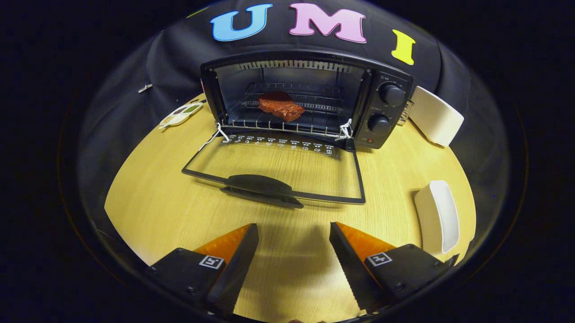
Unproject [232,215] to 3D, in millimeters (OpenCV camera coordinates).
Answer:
(-85, 79, 189)

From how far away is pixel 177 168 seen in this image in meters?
0.249

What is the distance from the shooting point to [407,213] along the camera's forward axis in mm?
177

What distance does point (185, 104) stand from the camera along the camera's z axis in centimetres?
48.1

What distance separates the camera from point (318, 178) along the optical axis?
23.2 centimetres

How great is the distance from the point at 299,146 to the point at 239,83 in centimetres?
22.1

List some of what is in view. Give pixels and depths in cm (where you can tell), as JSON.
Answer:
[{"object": "white oblong dish", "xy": [438, 215]}, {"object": "wooden table", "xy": [152, 197]}, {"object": "wire rack", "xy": [287, 125]}, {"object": "black handle", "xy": [260, 185], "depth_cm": 16.8}, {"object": "black toaster oven", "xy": [386, 112], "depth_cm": 18.2}]

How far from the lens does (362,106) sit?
190mm

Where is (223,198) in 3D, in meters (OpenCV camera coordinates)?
(-0.106, 0.056, 0.208)

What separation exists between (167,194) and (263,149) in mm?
227

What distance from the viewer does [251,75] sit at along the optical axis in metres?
0.313

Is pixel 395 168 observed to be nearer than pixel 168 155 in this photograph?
Yes

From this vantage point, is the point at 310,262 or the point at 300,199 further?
the point at 300,199

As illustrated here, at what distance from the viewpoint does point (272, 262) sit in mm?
145

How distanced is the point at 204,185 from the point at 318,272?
0.233 m

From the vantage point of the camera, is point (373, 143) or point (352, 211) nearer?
point (352, 211)

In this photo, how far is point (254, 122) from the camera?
10.40 inches

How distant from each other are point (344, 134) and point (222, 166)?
0.220 m
